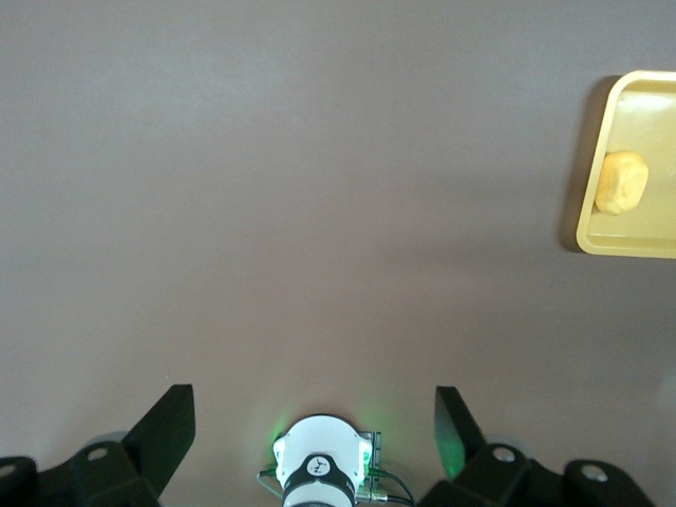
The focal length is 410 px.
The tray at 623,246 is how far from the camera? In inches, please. ~25.1 inches.
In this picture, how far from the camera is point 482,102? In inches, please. ~23.3 inches.
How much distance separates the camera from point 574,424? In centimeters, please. ~74.8 centimeters.
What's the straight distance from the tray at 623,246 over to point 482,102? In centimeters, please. ~31.9 centimeters.
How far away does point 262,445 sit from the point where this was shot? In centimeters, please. ~79.0 centimeters.
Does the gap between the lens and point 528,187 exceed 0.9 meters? No.
